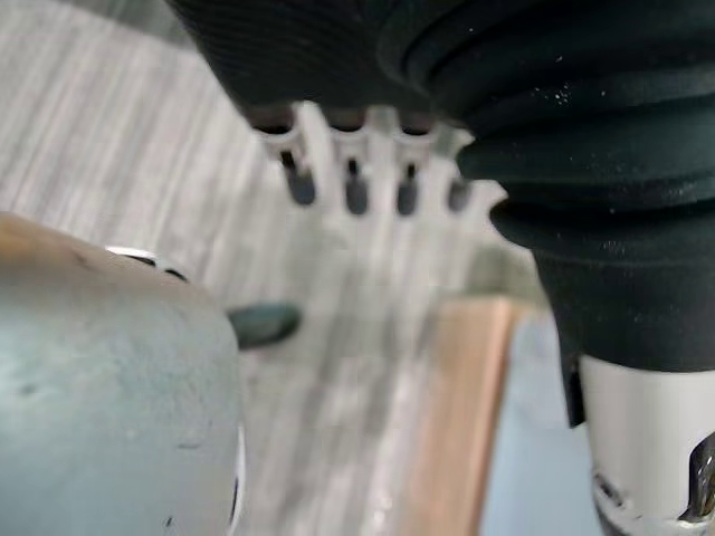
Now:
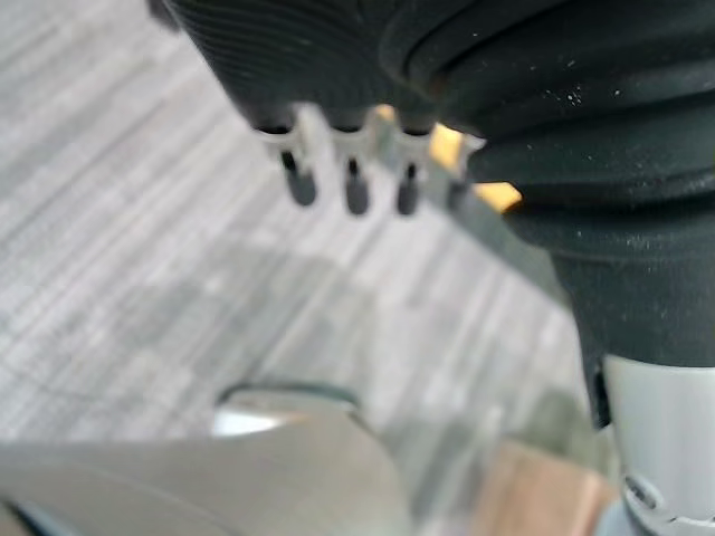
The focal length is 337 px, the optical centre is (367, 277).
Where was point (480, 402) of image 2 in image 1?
[416, 276]
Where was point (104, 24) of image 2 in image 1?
out of view
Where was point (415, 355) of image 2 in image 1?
[344, 253]
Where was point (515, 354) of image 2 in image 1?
[441, 226]
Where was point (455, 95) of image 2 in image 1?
on the gripper
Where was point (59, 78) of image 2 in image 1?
out of view
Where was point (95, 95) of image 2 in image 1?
out of view
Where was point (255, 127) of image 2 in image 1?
on the gripper
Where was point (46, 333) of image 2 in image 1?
out of view
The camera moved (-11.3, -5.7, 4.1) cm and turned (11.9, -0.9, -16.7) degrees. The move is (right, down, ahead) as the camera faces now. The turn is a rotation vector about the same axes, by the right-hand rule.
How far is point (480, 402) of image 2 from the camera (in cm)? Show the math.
In image 1: (416, 276)
Lens distortion: small
With the camera's turn undone = (416, 276) rotated by (-11.9, 0.9, 16.7) degrees = (411, 362)
Shift in x = 411 - 480 = -69 px
Pixels from centre = 411 - 367 = 44 px
Depth = (focal length × move right - pixels from centre × move ahead) / shift = (337 × (-11.3) - 44 × 4.1) / (-69) = (-3808.1 - 180.4) / (-69) = -3988.5 / (-69) = 57.8 cm
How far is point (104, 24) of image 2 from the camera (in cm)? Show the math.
In image 1: out of view, so can't triangulate
Estimated depth ≈ 51.4 cm
